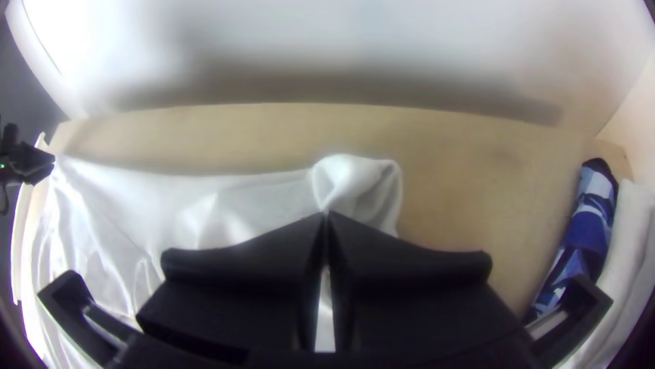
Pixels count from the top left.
Estimate the distance between the camera and the point at (134, 186). Use inches. Answer in a sentence. Its depth is about 6.3 inches.
What's the camera's distance to the point at (397, 115)? Use inches. Tell me briefly. 6.8 inches or so.
Could you check which is nearer to the camera, the point at (370, 52) or the point at (396, 20)? Answer in a sentence. The point at (396, 20) is the nearer one.
What is the Euclidean distance between the point at (397, 115) and the point at (273, 88)? Use inches. Tell me briefly. Somewhere around 11.4 inches.
Please compare the point at (380, 30) and the point at (273, 88) and say which is nearer to the camera. Answer in a sentence. The point at (380, 30) is nearer the lens.
Distance of the point at (226, 70) from the lens? Use inches. Tell me briefly. About 14.7 inches from the camera.
